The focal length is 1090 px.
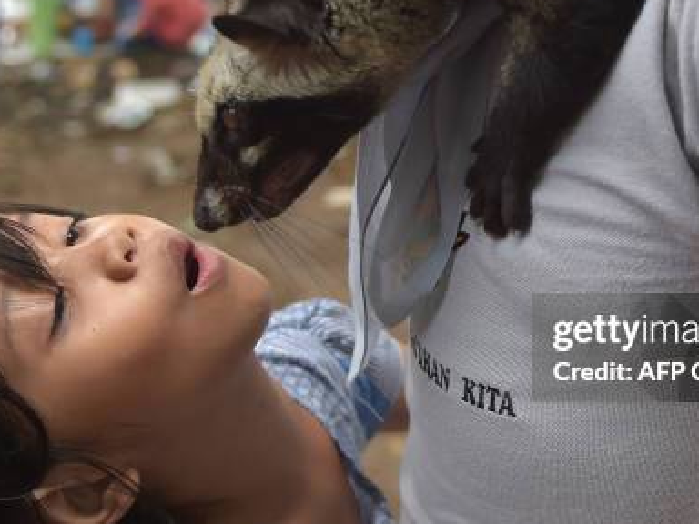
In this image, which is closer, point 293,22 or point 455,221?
point 455,221

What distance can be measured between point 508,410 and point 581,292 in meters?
0.17

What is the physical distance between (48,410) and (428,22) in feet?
2.42

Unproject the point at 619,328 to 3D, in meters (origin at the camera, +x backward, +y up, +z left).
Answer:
(-1.06, -0.07, -0.27)

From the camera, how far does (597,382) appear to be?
110 cm

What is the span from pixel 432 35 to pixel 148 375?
61 centimetres

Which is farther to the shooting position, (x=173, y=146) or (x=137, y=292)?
(x=173, y=146)

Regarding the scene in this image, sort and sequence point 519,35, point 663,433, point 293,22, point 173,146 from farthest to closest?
1. point 173,146
2. point 293,22
3. point 519,35
4. point 663,433

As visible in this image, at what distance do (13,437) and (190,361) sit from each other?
0.24 metres

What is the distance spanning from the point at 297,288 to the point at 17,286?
8.69 feet

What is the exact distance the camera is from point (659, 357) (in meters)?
1.07

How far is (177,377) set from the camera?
1.44m

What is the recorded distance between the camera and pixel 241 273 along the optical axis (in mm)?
1519

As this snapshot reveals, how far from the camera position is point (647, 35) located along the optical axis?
1002mm

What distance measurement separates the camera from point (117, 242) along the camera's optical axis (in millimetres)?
1481

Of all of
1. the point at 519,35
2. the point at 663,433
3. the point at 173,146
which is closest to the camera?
the point at 663,433

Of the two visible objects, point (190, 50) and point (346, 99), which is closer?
point (346, 99)

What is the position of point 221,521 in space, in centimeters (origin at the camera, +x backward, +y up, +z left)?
(-164, -38, 19)

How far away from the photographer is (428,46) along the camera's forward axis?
60.4 inches

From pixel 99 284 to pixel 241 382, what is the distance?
25 cm

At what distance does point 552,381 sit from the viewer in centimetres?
113

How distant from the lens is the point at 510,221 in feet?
3.84

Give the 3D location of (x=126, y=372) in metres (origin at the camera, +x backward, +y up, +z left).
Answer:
(-1.41, -0.14, 0.28)
